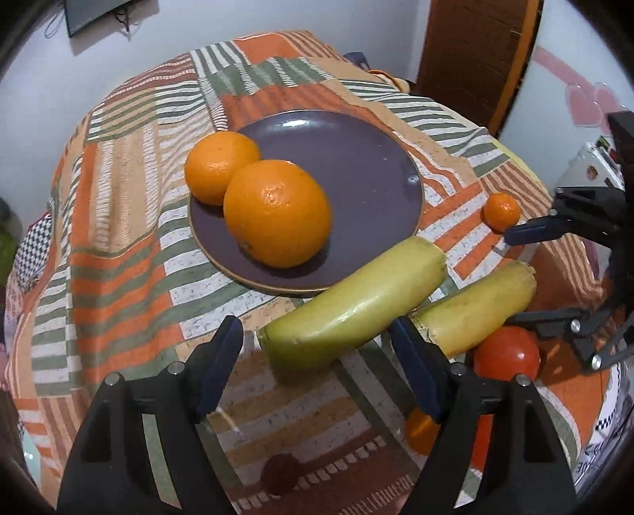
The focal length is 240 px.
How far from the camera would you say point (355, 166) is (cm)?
20.6 cm
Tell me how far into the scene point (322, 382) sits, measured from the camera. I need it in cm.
12.4 cm
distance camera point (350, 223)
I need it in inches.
7.0 in
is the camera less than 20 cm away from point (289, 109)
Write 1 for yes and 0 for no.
0
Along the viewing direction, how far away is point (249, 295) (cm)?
15.2 cm
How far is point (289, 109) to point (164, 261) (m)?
0.240 m
